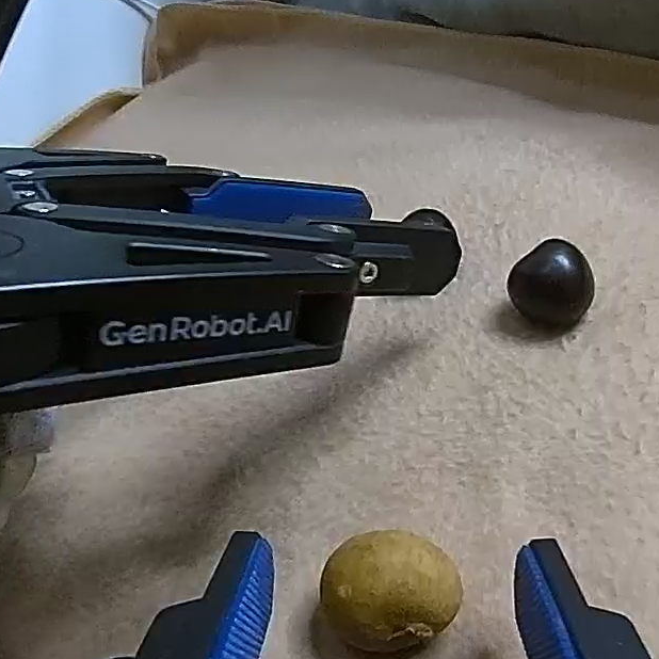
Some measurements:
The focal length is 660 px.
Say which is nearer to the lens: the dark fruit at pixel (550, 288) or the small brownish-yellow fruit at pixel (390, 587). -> the small brownish-yellow fruit
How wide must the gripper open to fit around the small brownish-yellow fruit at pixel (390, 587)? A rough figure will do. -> 3 cm
